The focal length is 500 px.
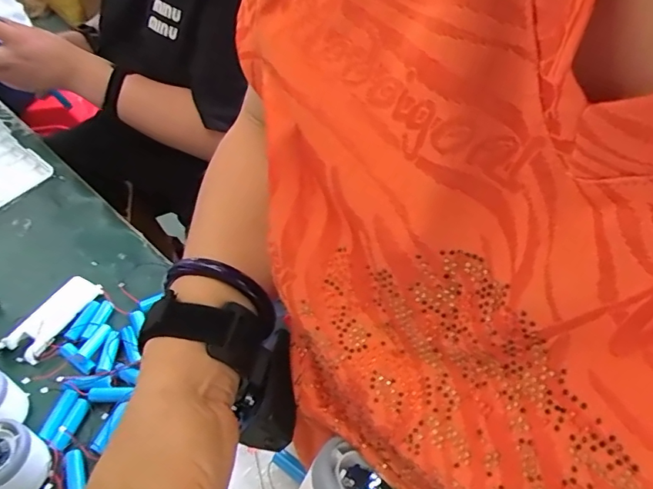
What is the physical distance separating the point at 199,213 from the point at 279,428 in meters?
0.144

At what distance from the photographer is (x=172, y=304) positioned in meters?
0.263

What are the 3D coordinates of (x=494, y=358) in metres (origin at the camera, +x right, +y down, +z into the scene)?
(0.058, 0.040, 0.176)

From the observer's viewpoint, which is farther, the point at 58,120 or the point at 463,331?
the point at 58,120

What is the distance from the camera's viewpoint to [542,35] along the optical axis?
14.2 cm

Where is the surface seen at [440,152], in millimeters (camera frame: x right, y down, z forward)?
(38, -31, 168)

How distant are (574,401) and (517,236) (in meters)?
0.053

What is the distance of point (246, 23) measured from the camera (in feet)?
0.968

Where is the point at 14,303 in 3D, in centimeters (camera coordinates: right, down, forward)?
(-37.1, 7.0, 58.7)

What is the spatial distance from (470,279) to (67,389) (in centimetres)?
45.0

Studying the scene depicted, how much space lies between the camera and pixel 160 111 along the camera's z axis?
0.889m

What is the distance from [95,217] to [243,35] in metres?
0.471

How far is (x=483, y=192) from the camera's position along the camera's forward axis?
0.169 metres

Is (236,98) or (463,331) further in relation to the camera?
(236,98)

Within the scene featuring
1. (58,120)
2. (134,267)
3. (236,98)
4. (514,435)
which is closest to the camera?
(514,435)

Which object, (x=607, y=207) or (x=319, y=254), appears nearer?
(x=607, y=207)

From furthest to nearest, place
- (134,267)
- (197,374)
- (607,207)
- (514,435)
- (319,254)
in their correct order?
(134,267) > (197,374) > (319,254) > (514,435) > (607,207)

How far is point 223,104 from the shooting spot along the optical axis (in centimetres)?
77.7

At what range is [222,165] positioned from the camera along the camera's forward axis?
34.2cm

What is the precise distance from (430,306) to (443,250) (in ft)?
0.074

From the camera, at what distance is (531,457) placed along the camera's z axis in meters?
0.162

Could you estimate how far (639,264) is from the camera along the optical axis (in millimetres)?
128

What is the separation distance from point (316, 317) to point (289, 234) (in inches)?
1.47
